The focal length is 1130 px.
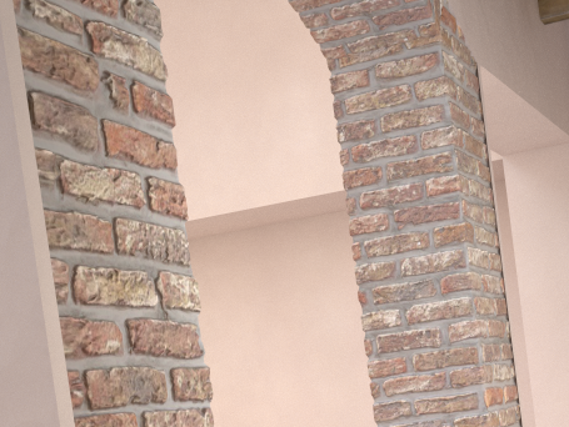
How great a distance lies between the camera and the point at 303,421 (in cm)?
710

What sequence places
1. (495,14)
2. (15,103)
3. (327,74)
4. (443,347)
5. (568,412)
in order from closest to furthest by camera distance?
(15,103) < (443,347) < (495,14) < (568,412) < (327,74)

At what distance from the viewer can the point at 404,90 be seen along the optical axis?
12.4ft

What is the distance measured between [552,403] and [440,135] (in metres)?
2.47

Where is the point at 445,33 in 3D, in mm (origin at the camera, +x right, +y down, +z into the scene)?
(525, -570, 3809)

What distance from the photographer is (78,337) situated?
1674 millimetres

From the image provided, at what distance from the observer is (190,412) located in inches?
75.2

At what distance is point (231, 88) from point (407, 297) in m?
3.23

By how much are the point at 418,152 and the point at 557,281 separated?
89.3 inches

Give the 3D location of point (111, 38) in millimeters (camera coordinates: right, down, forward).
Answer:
(-271, -270, 1937)

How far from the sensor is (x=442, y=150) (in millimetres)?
3720

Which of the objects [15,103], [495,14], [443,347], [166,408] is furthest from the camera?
[495,14]

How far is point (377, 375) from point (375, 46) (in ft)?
3.49

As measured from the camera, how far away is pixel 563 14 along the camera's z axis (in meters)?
5.30

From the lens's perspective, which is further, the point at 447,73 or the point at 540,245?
the point at 540,245

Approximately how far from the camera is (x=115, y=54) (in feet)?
6.35

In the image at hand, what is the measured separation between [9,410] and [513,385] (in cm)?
260

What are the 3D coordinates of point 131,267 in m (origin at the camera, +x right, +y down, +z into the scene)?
(-0.24, 0.09, 1.85)

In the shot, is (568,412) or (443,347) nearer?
(443,347)

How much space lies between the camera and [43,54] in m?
1.75

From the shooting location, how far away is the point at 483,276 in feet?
12.3

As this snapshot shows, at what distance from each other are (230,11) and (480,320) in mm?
3566

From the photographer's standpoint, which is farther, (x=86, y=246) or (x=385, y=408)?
(x=385, y=408)
